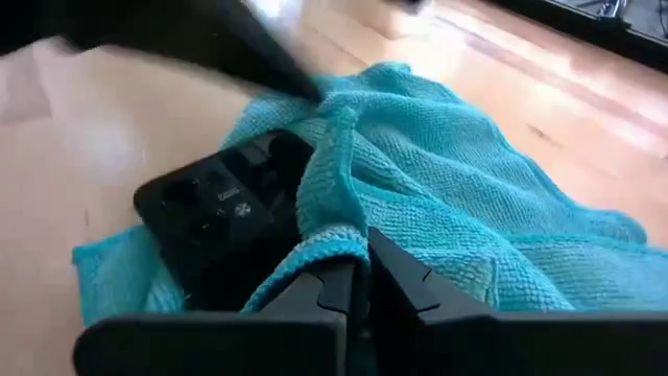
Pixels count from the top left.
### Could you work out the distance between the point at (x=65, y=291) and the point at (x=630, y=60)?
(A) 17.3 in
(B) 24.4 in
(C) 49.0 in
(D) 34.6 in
A

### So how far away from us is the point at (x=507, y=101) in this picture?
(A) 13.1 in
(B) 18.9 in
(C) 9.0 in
C

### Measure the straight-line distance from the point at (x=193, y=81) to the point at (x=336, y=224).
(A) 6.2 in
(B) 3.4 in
A

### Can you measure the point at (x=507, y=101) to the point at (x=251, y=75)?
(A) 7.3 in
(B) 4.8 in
A

